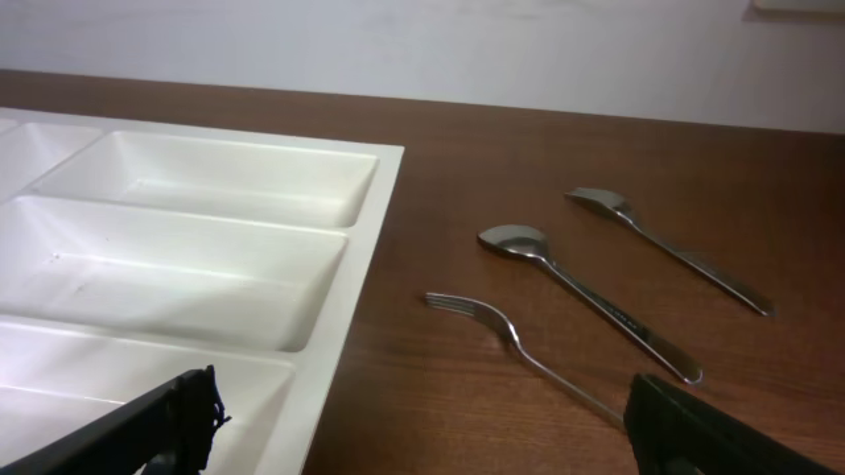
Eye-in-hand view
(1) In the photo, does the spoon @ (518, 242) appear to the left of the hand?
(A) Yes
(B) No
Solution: B
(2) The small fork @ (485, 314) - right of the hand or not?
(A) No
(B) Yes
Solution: B
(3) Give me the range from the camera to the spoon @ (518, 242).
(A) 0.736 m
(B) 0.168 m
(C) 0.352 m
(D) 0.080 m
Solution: C
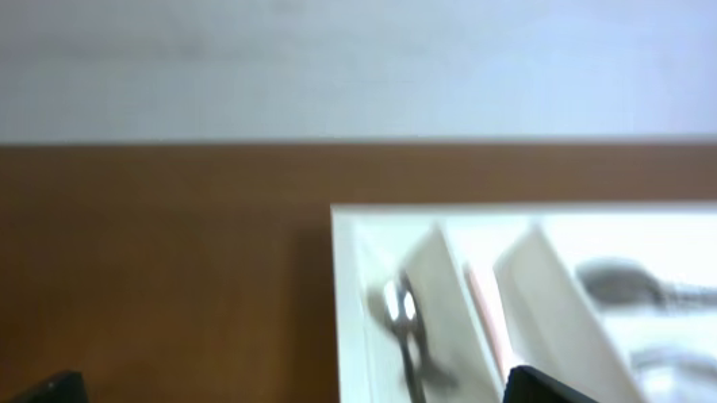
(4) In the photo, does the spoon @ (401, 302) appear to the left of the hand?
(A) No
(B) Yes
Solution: A
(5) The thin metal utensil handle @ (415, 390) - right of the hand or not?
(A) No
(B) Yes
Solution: B
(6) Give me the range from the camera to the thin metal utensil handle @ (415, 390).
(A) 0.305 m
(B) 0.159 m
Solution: A
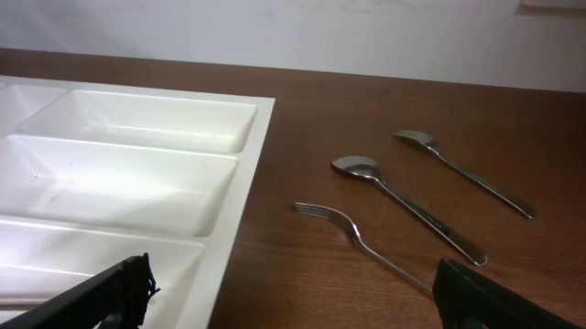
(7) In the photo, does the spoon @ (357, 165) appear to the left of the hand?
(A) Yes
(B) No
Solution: B
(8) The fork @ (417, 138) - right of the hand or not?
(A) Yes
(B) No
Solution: A
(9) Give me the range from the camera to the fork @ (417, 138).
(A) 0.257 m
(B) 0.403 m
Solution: B
